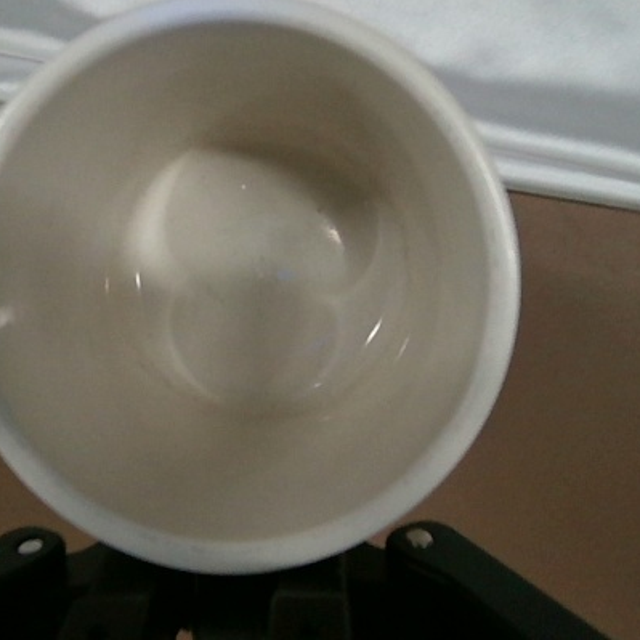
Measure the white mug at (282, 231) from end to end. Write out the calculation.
True span ~ 10.1 cm
Edge pixels: (28, 486), (436, 78)
Apparent span = sqrt((436 - 28)**2 + (486 - 78)**2) = 577 px
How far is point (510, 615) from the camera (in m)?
0.09
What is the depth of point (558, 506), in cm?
29.5
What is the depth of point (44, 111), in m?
0.12
